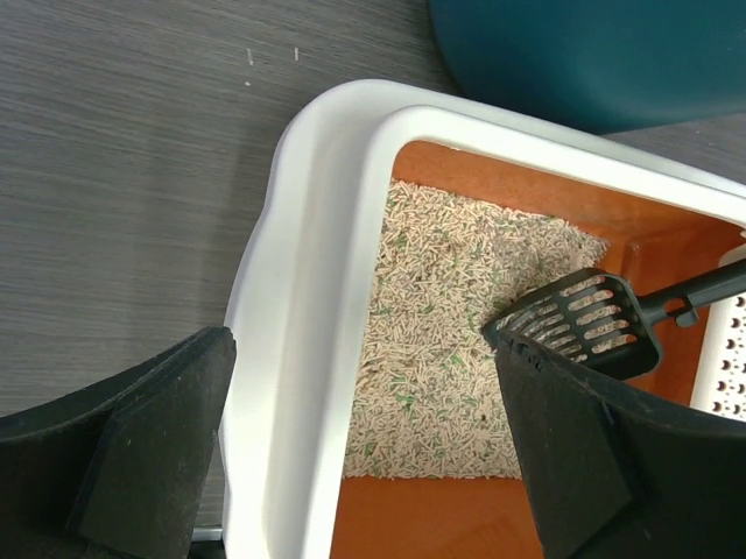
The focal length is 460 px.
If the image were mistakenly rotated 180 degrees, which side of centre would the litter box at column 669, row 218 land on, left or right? left
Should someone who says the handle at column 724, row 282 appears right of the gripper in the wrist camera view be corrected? no
